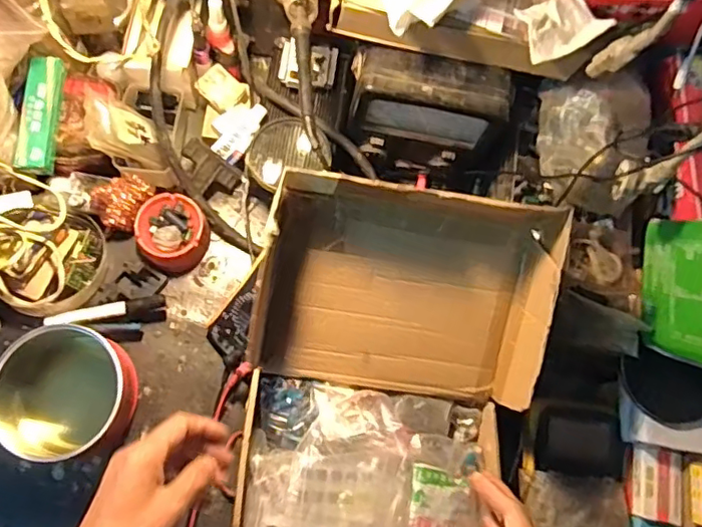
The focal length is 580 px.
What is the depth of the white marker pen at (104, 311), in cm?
65.9
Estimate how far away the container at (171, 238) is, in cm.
69.3
